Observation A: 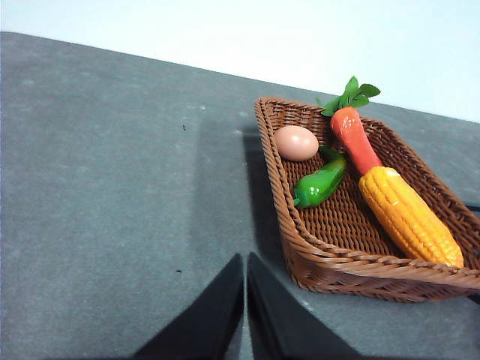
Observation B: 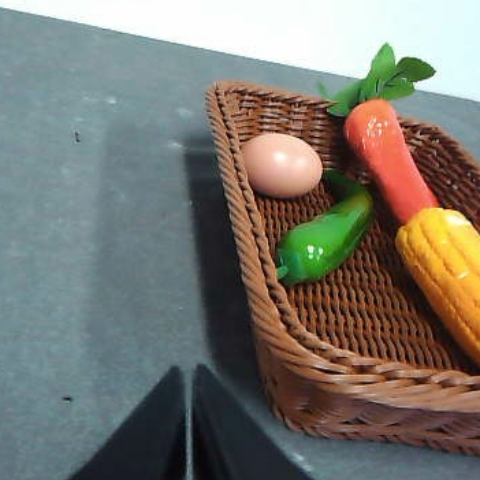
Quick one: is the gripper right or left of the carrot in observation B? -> left
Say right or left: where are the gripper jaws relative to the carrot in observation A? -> left
